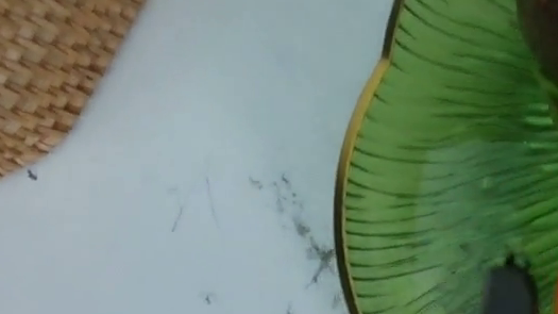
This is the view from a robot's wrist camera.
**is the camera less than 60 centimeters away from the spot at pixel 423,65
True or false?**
True

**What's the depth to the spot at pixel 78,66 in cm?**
32.7 centimeters

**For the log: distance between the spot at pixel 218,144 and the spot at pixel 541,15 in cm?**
12.8 centimeters

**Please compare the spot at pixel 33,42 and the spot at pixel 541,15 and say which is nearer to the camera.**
The spot at pixel 541,15

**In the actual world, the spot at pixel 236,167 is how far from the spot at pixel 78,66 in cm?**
6.2 centimeters

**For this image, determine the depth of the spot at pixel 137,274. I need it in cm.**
31.9 centimeters

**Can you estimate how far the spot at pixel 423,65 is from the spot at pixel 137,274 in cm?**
11.8 centimeters

